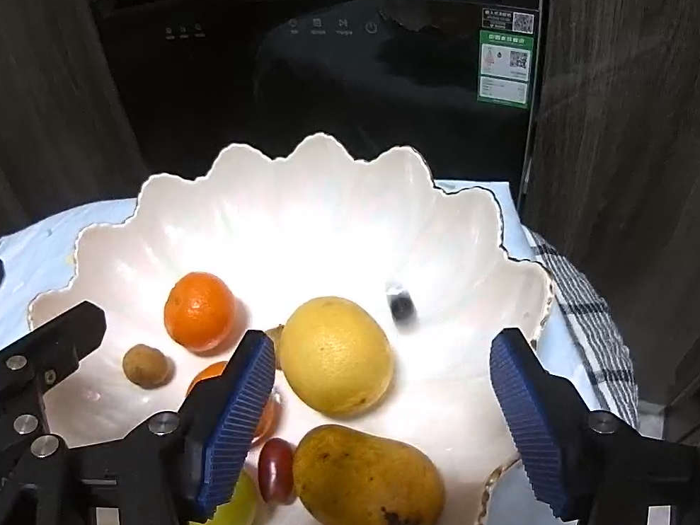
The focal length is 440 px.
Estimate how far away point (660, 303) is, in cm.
42.1
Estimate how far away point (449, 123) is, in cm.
39.3
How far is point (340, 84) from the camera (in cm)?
41.3
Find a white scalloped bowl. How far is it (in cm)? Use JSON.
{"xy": [318, 221], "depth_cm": 29.0}
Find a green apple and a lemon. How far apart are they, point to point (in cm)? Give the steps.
Green apple: at (235, 515), depth ~ 14.3 cm
Lemon: at (333, 352), depth ~ 18.4 cm
Gap in the image plane ~ 7.5 cm
Depth gap = 18.4 - 14.3 = 4.1 cm
Distance = sqrt(gap in the image plane**2 + depth gap**2) = sqrt(7.5**2 + 4.1**2) = 8.5 cm
